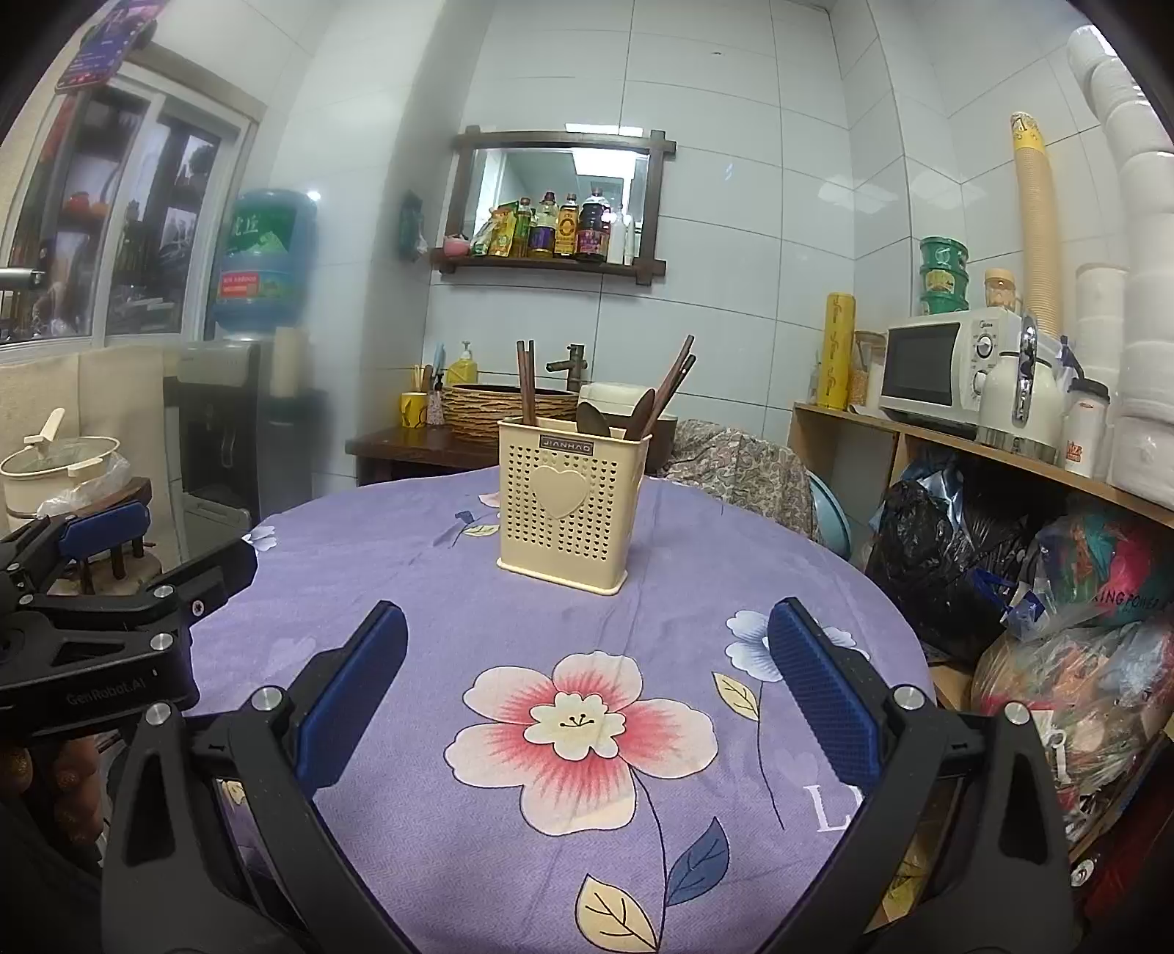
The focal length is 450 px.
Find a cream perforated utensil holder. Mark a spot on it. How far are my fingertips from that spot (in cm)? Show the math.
Where the fingertips would meet: at (590, 598), depth ≈ 12.9 cm
Cream perforated utensil holder: at (569, 507), depth ≈ 42.7 cm
Ahead = object depth - fingertip depth = 42.7 - 12.9 = 29.8 cm
Right of the fingertips ≈ -1.8 cm
Down from the fingertips ≈ -0.5 cm
Straight-line distance = sqrt(ahead^2 + right^2 + down^2) = sqrt(29.8^2 + (-1.8)^2 + (-0.5)^2) = 29.9 cm
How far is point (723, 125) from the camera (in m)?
1.21
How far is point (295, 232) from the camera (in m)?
0.86
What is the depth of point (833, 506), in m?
1.13
